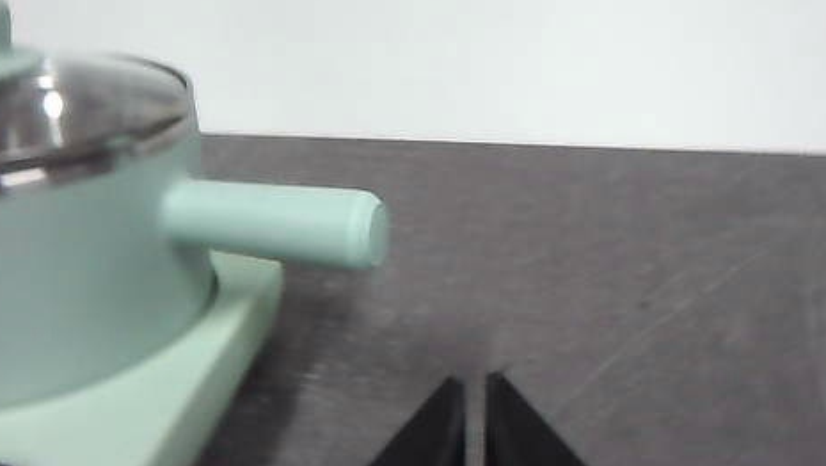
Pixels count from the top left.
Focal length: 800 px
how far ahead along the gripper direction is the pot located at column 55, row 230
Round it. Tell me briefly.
0.15 metres along the approach axis.

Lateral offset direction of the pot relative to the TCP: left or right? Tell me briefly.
Hmm, left.

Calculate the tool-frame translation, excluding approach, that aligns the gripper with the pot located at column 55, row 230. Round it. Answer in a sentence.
Move 0.14 metres left and 0.03 metres down.

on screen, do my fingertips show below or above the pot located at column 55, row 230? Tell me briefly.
In the image, the fingertips are below the pot located at column 55, row 230.

